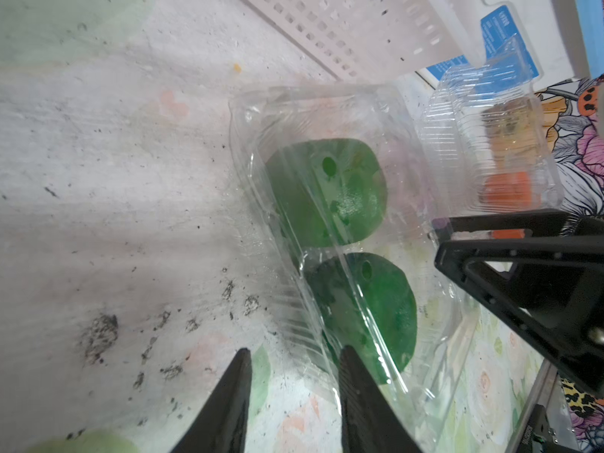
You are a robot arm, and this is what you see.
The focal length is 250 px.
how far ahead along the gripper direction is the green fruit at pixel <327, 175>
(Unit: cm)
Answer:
6.8 cm
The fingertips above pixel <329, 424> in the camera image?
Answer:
yes
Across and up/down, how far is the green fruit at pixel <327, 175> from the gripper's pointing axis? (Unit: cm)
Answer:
1.5 cm to the right / 4.7 cm up
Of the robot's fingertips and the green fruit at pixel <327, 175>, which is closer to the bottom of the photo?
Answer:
the robot's fingertips
